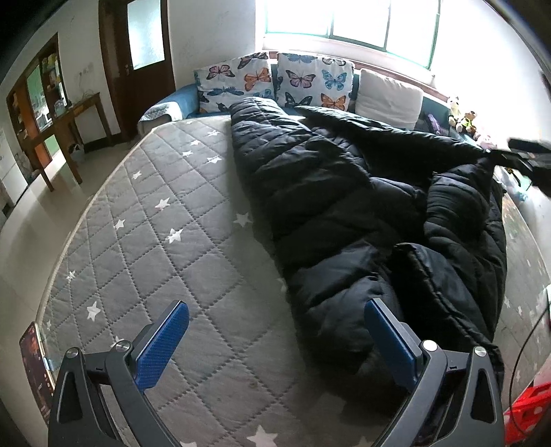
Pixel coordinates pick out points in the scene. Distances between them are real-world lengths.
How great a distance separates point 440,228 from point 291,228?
0.518 feet

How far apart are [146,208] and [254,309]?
23.0cm

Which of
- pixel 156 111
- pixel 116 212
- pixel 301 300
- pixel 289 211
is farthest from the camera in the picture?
pixel 156 111

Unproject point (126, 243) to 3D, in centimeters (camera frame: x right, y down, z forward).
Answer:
(-20.9, 0.8, 24.3)

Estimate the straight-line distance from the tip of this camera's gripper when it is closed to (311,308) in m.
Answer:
0.049

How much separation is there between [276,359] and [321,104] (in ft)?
5.456

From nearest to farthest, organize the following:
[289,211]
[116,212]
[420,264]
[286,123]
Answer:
[420,264], [289,211], [116,212], [286,123]

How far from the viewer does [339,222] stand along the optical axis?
199 millimetres

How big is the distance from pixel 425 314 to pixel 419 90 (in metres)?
1.980

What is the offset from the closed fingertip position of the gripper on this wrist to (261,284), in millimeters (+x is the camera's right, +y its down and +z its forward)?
(-15, 14, 87)

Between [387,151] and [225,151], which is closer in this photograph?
[387,151]

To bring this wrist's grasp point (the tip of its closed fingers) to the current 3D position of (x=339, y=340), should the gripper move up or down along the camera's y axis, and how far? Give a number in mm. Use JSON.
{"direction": "down", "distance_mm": 40}

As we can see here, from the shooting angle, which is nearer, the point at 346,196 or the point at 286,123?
the point at 346,196

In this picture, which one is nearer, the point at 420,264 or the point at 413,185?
the point at 420,264

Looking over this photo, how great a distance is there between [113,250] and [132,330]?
0.126 metres

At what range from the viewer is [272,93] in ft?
4.520

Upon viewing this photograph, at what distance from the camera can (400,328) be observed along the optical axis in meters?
0.079

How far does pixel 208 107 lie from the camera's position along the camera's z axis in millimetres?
1325

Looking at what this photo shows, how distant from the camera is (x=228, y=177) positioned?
1.062 feet

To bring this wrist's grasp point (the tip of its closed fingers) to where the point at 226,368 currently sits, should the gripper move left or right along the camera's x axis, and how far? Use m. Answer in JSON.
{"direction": "left", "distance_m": 0.046}

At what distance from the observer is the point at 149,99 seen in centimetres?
155.1

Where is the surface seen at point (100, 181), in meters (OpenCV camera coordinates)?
(-1.618, -0.515, 1.404)

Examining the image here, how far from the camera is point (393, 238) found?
198 millimetres

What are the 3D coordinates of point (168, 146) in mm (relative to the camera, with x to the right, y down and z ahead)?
(-240, -202, 396)

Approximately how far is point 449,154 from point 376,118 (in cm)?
152.6

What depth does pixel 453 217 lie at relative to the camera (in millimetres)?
163

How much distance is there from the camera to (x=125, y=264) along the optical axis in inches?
8.80
